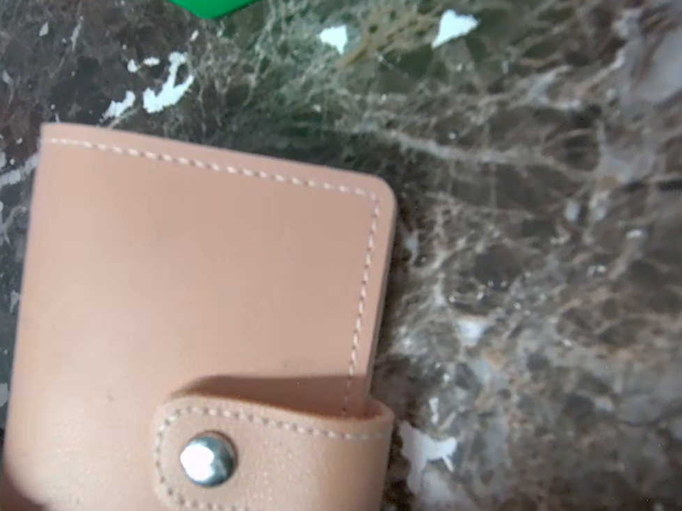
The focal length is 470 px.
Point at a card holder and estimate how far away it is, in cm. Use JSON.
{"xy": [197, 304], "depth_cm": 9.1}
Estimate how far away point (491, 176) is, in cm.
8.9
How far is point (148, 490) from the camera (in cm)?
9.3
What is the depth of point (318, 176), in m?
0.089
